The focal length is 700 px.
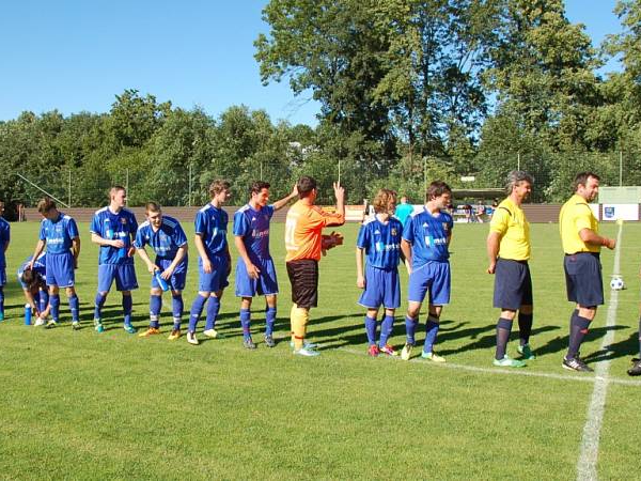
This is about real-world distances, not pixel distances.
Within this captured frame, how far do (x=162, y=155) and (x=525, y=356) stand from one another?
188 feet

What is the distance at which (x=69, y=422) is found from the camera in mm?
5276

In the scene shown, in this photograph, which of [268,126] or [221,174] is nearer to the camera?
[221,174]

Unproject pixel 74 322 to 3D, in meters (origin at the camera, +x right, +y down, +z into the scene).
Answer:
(-3.33, 1.11, 9.33)

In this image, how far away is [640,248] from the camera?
22.0 m

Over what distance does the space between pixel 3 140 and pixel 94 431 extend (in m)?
69.7

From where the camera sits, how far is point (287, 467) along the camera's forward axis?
14.6 ft

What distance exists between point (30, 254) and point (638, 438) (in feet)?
61.8

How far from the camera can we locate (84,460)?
14.9ft

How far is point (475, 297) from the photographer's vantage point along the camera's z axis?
485 inches

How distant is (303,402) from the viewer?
232 inches

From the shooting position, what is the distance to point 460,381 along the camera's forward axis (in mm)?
6686

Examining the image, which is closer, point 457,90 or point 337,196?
point 337,196

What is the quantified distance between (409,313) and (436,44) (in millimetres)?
51161

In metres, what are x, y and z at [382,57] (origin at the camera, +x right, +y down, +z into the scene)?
(4.88, -14.37, 55.24)

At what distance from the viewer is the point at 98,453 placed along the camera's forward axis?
4.66m

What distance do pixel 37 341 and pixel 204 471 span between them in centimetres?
488

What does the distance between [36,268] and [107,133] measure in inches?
2581

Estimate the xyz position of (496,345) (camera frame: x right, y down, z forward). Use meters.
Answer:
(2.03, 1.22, 8.21)

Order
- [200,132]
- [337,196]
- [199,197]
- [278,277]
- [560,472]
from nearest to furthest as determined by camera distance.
[560,472]
[337,196]
[278,277]
[199,197]
[200,132]

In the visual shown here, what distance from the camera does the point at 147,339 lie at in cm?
862

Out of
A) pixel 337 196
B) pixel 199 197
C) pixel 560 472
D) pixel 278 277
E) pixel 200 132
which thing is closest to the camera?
pixel 560 472

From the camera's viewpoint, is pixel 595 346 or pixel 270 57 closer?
pixel 595 346
